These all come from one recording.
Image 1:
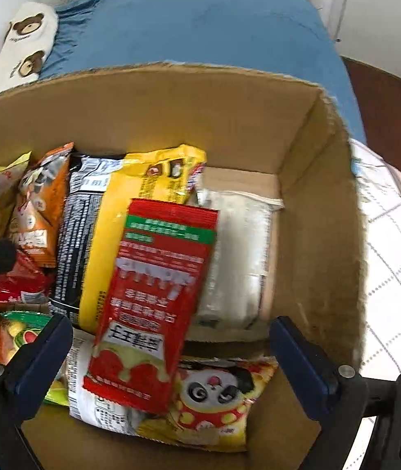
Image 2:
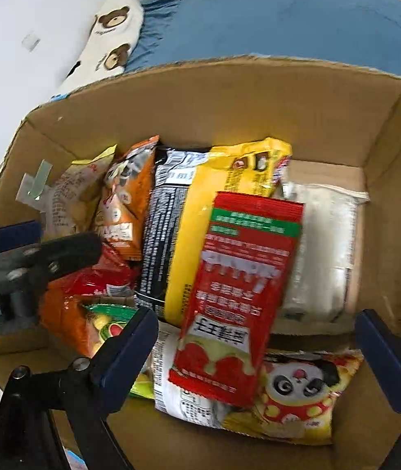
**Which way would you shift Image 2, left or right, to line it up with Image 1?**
left

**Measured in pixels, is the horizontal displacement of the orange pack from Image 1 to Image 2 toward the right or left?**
right

